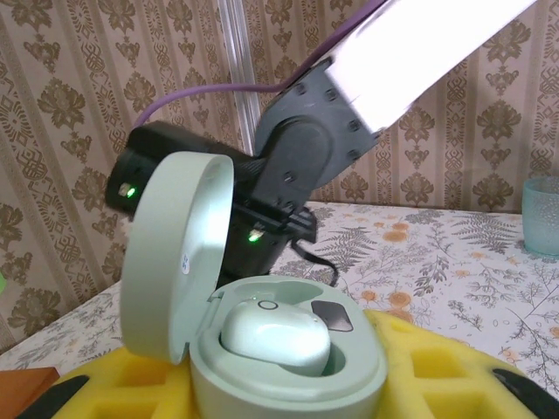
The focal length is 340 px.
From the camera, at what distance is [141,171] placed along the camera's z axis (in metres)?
0.213

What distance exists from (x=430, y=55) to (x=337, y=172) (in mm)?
85

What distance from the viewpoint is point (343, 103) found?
197mm

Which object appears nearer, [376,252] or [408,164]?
[376,252]

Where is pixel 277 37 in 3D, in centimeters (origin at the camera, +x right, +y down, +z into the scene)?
(-1.2, -38.9, 76.0)

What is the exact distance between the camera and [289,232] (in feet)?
0.745

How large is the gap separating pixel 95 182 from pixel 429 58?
534 mm

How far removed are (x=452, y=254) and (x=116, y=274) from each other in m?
0.557

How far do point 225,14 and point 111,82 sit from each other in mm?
349

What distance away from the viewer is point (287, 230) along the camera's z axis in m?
0.226

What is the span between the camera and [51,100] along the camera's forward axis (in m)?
0.491

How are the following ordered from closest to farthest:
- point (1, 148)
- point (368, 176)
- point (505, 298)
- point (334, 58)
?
point (334, 58) < point (505, 298) < point (1, 148) < point (368, 176)

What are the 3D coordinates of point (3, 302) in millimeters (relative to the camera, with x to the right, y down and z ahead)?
(-377, 125, 454)

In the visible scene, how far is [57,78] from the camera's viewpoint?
19.50 inches

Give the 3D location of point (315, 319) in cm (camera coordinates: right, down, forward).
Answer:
(0.6, 2.1, 6.4)

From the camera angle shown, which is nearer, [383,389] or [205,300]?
[383,389]

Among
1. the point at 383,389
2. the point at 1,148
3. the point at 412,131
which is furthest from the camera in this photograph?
the point at 412,131

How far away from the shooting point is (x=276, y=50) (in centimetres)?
77.2

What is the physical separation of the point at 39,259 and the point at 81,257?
0.060m

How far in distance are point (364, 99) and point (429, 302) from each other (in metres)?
0.315

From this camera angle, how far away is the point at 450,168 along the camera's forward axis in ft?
2.230

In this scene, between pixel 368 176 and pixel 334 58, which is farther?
pixel 368 176

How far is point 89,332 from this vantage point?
1.504 ft
